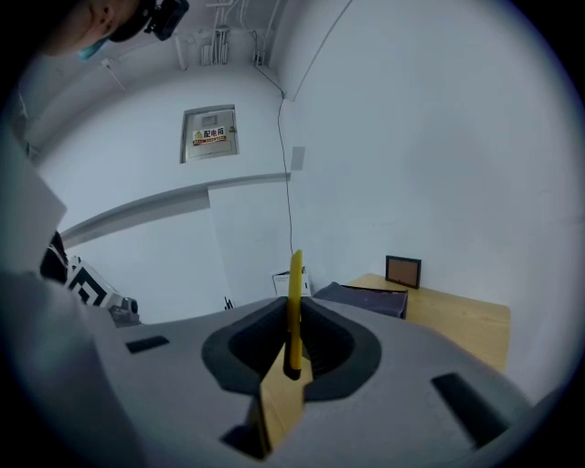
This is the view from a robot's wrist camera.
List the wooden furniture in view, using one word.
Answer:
Table
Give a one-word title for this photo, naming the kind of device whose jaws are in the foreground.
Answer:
Gripper
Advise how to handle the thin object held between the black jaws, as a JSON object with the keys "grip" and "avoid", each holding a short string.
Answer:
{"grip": "hold it gently but firmly between both jaws", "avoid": "squeezing too hard or opening the jaws before it is supported"}
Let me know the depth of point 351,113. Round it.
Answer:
0.50 m
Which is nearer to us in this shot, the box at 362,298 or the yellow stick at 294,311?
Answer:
The yellow stick
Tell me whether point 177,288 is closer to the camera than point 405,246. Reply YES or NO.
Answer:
NO
